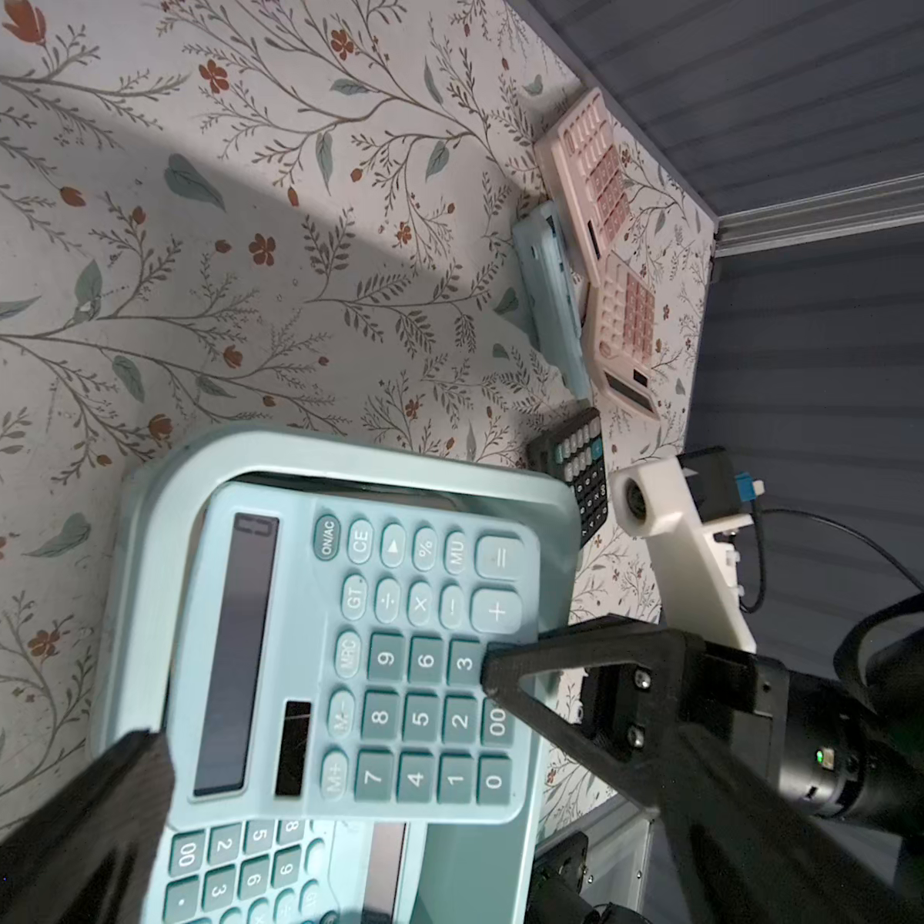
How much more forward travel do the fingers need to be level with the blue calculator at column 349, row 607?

9.1 cm

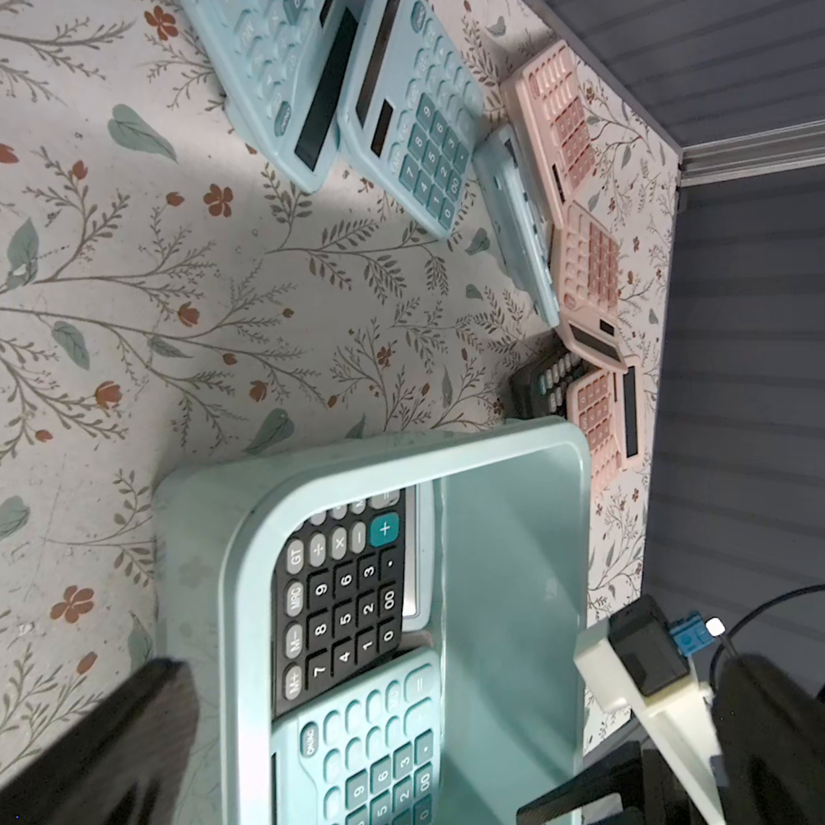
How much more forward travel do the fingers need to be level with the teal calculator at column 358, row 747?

13.7 cm

